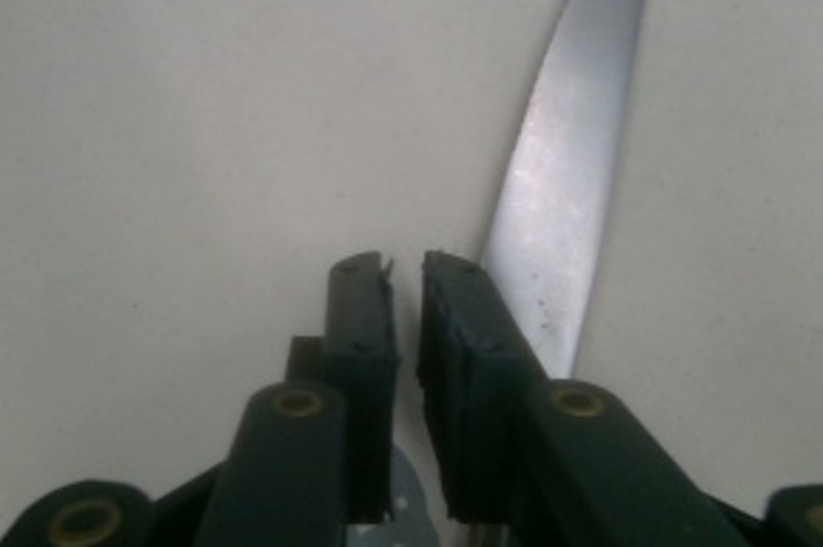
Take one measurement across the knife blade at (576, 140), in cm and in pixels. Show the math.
True size ~ 1.9 cm
Endpoints: (522, 128), (619, 150)
Size in pixels = sqrt((619 - 522)**2 + (150 - 128)**2) = 99 px
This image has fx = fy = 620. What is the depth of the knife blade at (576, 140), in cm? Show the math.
Distance = focal length * true size / size in pixels = 620 * 1.9 / 99 = 11.9 cm
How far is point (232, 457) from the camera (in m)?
0.061
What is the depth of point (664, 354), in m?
0.114
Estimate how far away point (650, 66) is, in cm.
12.5
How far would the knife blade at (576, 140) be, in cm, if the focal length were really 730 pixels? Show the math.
Distance = focal length * true size / size in pixels = 730 * 1.9 / 99 = 14.0 cm
